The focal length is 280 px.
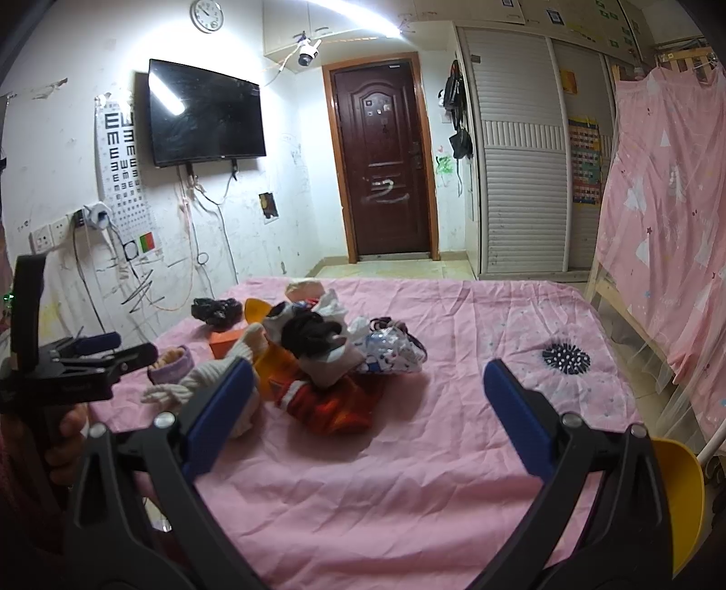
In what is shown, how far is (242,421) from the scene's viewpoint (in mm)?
177

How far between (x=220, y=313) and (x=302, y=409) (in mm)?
226

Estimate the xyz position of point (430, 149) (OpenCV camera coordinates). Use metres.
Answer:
(0.559, -1.231, 2.261)

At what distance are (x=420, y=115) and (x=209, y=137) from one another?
1.804 metres

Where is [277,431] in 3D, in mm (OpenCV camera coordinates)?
(-71, 113, 188)

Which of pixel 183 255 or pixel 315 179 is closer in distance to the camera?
pixel 183 255

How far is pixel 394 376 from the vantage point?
238 mm

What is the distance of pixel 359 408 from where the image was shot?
19.0 cm

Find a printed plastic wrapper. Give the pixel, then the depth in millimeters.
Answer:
(390,350), 210 millimeters

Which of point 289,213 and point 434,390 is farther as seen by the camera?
point 289,213

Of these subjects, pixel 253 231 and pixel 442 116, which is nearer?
pixel 253 231

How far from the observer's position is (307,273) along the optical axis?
2.554 meters

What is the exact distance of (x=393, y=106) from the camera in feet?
7.424

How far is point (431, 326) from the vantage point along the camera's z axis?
30.4 centimetres

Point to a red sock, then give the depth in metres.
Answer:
[331, 404], 0.182 metres

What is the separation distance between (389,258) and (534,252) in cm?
142.5

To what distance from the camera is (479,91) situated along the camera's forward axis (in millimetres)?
1478

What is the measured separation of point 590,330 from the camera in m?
0.236

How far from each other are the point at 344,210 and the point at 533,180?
174.2 centimetres
